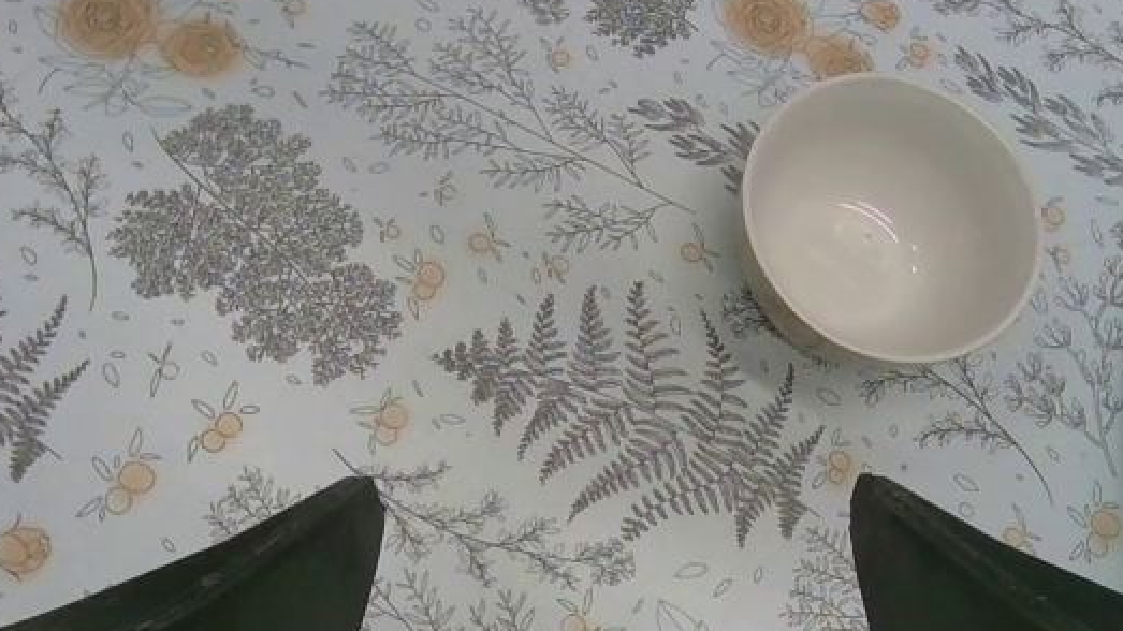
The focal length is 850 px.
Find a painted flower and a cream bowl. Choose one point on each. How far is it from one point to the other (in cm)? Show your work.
Painted flower: pixel (108, 16), depth: about 35.1 cm
Cream bowl: pixel (890, 250), depth: about 36.7 cm
Difference across the image: about 34.7 cm
Depth difference = 36.7 - 35.1 = 1.6 cm
Distance = sqrt(difference across the image^2 + depth difference^2) = sqrt(34.7^2 + 1.6^2) = 34.7 cm
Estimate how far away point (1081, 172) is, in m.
0.39
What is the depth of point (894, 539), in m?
0.12
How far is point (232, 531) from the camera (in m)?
0.30
